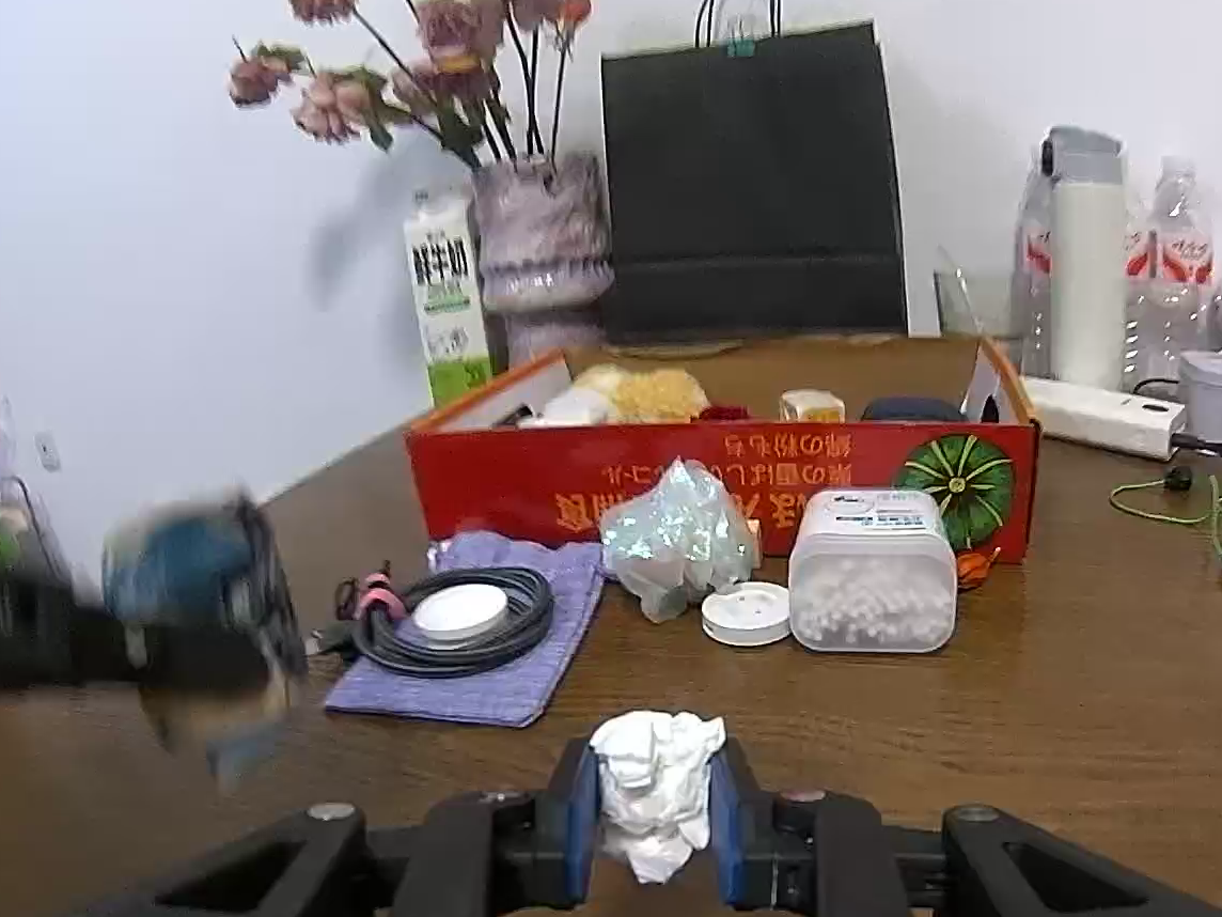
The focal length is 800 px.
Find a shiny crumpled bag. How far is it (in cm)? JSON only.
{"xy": [678, 543], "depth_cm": 33.1}
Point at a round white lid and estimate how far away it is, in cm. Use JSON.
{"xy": [748, 615], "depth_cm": 32.4}
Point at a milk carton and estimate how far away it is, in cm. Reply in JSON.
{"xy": [445, 297], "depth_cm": 74.5}
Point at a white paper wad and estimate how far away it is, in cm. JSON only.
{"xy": [657, 789], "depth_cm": 12.5}
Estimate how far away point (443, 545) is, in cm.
41.9
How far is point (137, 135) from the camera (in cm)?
89.6
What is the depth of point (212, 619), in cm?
17.9
